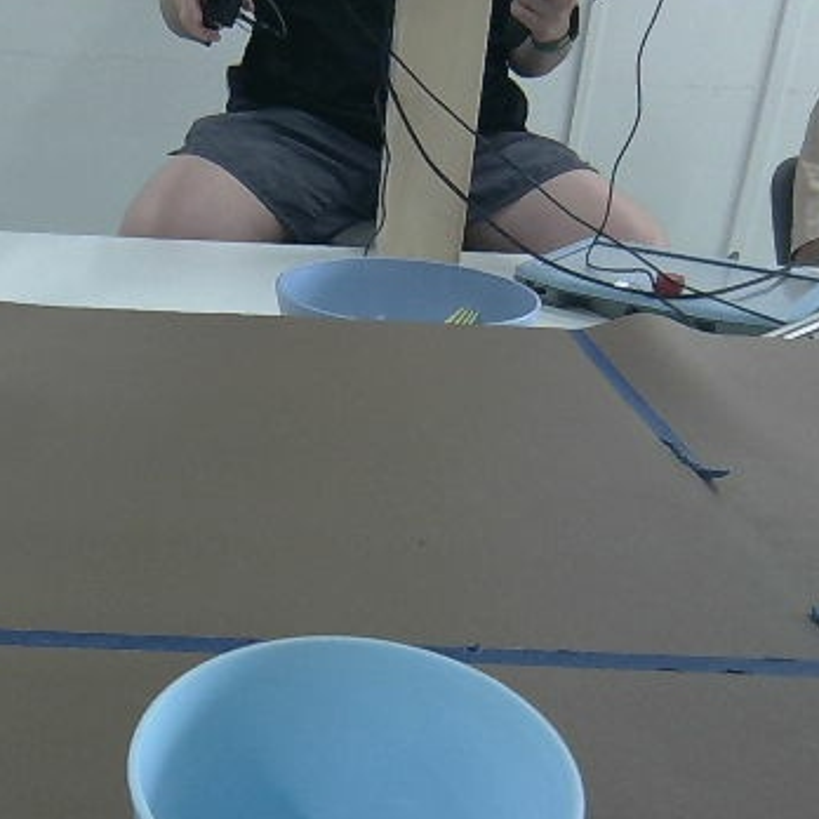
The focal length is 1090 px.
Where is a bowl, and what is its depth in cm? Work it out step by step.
Pixel: (410, 290)
Opposite edges: (278, 284), (537, 296)
Apparent size = sqrt((537 - 278)^2 + (296 - 284)^2) = 259 px
Real size: about 19.4 cm
Distance = focal length * real size / apparent size = 1090 * 19.4 / 259 = 81.6 cm
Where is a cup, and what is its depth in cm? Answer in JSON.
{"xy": [384, 754], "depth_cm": 22.0}
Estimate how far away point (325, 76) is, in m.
1.52
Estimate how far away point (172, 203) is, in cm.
139.4
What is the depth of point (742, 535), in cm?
46.3
